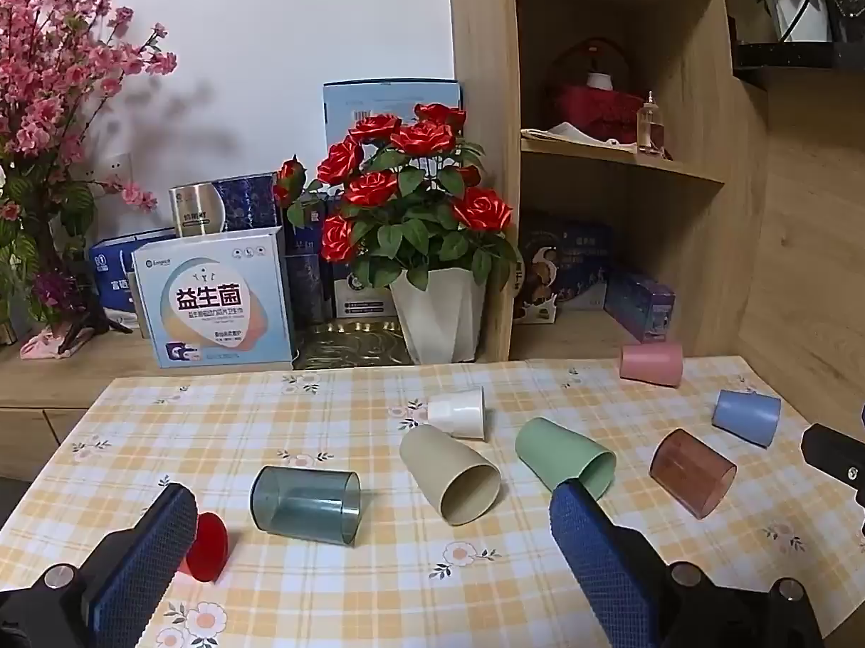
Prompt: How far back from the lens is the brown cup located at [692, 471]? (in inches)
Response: 14.4 in.

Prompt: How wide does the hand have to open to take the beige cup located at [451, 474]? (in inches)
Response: 2.5 in.

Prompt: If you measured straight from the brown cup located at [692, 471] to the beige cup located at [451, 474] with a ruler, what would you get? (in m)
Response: 0.273 m.

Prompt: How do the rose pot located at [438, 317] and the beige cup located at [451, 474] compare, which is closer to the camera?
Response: The beige cup.

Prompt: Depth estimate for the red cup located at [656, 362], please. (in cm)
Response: 59.1 cm.

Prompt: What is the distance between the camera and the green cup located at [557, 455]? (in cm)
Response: 41.2 cm.

